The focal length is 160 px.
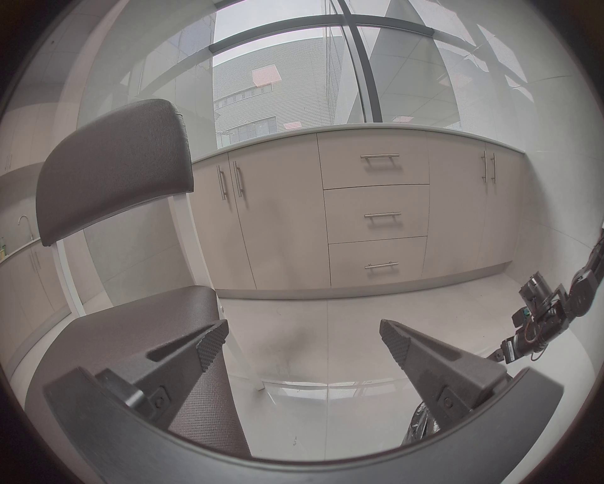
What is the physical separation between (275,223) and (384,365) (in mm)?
682

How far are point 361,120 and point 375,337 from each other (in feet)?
4.58

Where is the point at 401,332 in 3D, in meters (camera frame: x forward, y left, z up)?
(0.069, -0.051, -0.046)

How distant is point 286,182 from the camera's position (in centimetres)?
61.8

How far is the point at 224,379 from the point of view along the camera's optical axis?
10.6cm

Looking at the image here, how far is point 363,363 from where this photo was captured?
0.47 m

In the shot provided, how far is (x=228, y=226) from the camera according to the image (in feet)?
2.32

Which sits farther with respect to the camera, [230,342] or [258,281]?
[258,281]

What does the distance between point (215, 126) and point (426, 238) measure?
1650 millimetres

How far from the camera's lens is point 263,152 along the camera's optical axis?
585mm

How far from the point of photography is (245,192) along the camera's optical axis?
0.65 metres

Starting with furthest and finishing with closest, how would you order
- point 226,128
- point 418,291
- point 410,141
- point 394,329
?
point 226,128
point 418,291
point 410,141
point 394,329

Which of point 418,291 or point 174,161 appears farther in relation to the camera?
point 418,291

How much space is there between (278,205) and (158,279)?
681mm

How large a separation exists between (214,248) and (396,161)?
0.90m

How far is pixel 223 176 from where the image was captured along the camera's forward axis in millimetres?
634

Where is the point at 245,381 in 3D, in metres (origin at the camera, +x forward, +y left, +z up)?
(0.444, 0.198, -0.479)

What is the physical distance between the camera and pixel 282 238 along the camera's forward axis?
698 millimetres

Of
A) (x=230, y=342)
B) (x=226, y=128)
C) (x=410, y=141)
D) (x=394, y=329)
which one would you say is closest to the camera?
(x=394, y=329)

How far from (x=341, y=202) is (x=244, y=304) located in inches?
29.45

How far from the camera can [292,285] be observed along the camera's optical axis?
0.77m

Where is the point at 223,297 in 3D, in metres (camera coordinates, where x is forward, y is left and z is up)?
(0.946, 0.501, -0.344)
